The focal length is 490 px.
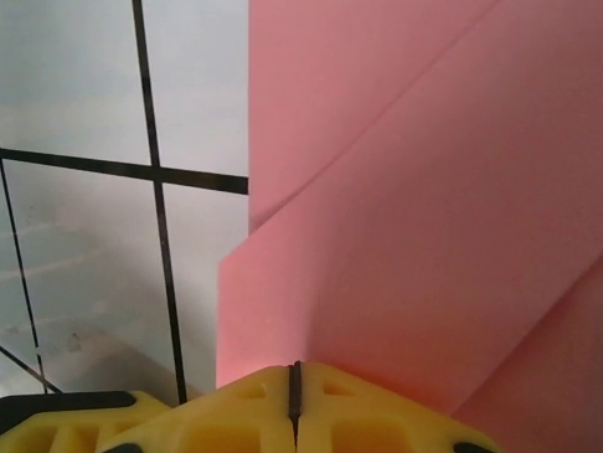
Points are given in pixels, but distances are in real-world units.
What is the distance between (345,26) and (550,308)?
54 mm

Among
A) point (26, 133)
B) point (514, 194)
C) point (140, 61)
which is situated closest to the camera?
point (514, 194)

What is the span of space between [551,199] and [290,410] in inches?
1.86

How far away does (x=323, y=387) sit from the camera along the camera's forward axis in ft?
0.268

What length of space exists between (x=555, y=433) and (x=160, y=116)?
0.102 meters

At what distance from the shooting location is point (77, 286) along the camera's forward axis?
0.551ft

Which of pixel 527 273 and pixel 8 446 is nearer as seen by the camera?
pixel 527 273

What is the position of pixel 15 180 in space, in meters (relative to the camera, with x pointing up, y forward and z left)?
(0.017, 0.179, 0.108)

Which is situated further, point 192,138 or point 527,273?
point 192,138

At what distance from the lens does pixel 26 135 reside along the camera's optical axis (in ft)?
0.539

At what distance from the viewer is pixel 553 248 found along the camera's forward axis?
69mm

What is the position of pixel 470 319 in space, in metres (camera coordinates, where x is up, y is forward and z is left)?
(-0.015, 0.078, -0.026)

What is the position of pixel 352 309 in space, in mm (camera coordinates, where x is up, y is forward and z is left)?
(-15, 90, -9)

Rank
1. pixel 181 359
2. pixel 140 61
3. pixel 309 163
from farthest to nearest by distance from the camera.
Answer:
pixel 181 359, pixel 140 61, pixel 309 163

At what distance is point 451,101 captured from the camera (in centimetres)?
7.2

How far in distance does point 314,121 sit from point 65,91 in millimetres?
91

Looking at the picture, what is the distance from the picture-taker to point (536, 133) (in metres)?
0.066

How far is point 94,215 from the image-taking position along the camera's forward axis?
14.8cm

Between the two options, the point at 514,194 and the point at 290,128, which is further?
the point at 290,128

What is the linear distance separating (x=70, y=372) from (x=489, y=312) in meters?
0.172

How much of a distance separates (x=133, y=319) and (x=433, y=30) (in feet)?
0.393

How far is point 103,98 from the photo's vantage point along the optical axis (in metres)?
0.130

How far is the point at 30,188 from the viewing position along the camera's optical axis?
17.2 cm
